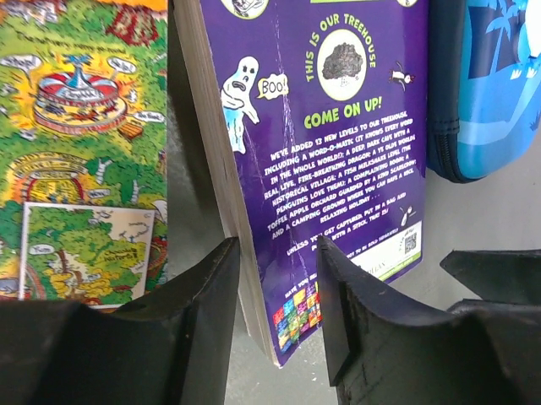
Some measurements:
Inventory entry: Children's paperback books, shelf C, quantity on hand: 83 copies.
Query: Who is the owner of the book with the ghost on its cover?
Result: The photo does not show who owns the book, so I cannot tell.
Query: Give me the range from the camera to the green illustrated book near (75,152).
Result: 101 mm
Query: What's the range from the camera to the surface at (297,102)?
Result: 136 mm
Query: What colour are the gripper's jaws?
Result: The gripper's jaws are black.
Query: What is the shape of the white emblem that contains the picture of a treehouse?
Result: It is circular.
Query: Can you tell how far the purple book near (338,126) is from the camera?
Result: 153 mm
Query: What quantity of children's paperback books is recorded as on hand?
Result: 83 copies.
